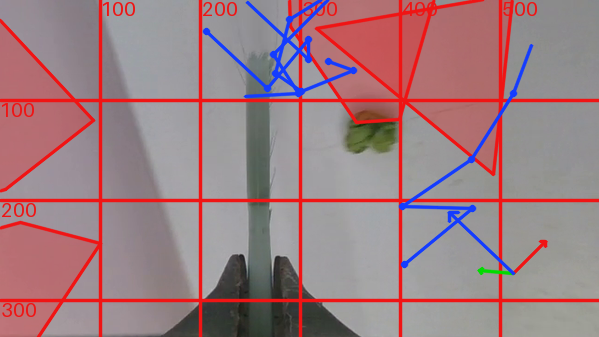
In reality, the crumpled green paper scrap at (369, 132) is 3.9 centimetres wide.
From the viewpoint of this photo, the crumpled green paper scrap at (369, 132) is 30.5 centimetres away.
